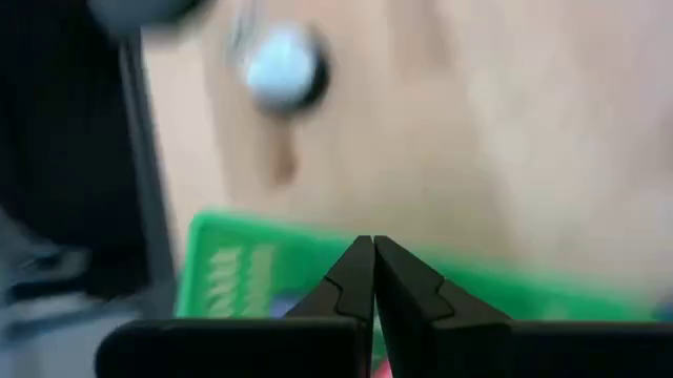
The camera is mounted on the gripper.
point (317, 259) distance to camera	18.4 cm
depth of point (407, 355)	7.0 cm
point (61, 149) distance to camera	45.8 cm
distance from camera to point (460, 131)	16.2 cm
point (342, 278) depth (from camera)	7.4 cm
closer to viewer point (87, 149) vs point (482, 100)	Point (482, 100)
